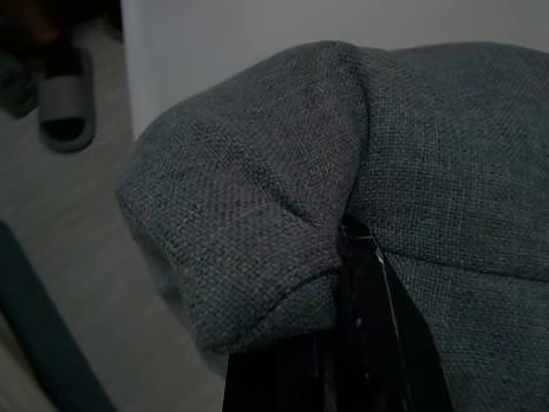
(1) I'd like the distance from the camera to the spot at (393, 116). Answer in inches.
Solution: About 4.2 inches from the camera.
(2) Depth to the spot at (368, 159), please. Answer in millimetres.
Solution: Looks like 105 millimetres.
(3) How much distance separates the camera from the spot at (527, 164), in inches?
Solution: About 4.4 inches.
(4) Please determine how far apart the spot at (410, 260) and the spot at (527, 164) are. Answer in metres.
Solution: Looks like 0.037 metres.
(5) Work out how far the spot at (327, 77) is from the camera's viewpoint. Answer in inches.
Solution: Close to 4.2 inches.
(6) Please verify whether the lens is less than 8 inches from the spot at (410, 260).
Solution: Yes
